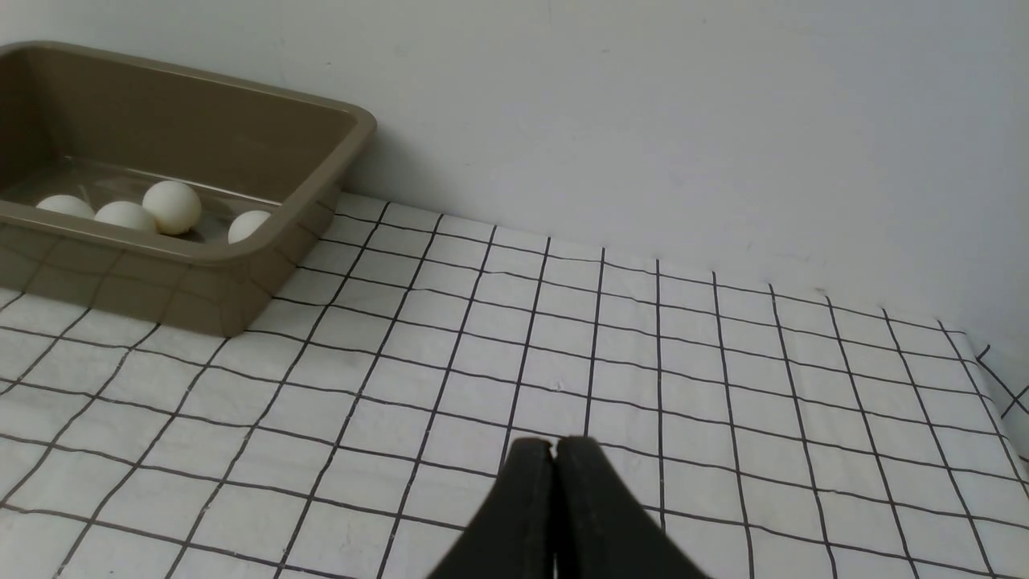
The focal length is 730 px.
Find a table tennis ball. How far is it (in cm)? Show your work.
Pixel: (170, 199)
Edges: (158, 183), (188, 228)
Span in pixels = sqrt((188 - 158)^2 + (228 - 183)^2) = 54 px
True span: about 3.8 cm
Depth = focal length * true span / span in pixels = 730 * 3.8 / 54 = 51.4 cm
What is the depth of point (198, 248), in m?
0.41
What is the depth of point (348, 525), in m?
0.39
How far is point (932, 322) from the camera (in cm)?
61.3
